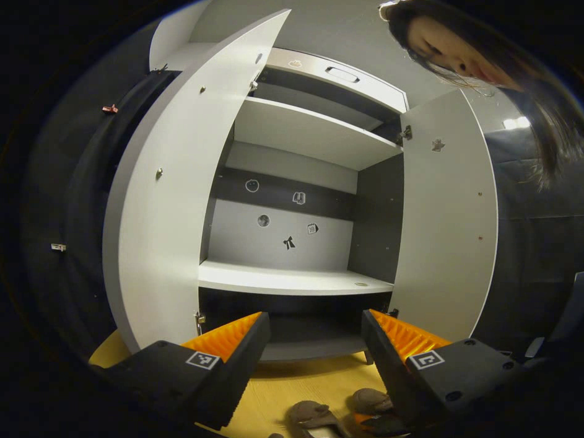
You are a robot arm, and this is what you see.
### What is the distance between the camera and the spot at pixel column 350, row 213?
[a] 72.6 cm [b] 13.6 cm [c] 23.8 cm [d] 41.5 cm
a

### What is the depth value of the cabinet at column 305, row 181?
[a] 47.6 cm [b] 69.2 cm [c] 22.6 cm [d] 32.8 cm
b

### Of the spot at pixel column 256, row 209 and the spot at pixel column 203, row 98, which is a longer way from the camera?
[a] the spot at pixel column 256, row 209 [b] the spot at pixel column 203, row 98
a

